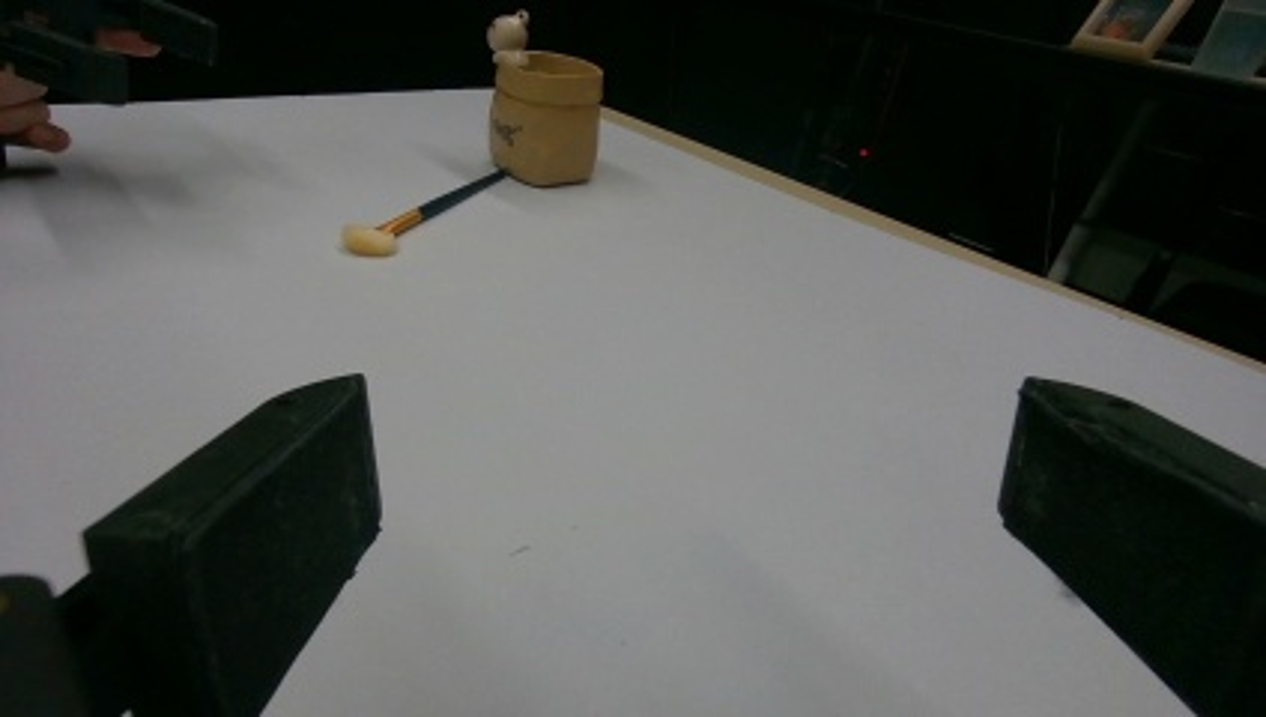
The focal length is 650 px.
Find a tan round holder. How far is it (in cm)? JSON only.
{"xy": [547, 97], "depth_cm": 42.5}
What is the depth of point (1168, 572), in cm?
6.8
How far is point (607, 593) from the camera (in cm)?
18.8
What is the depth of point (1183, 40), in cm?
95.5
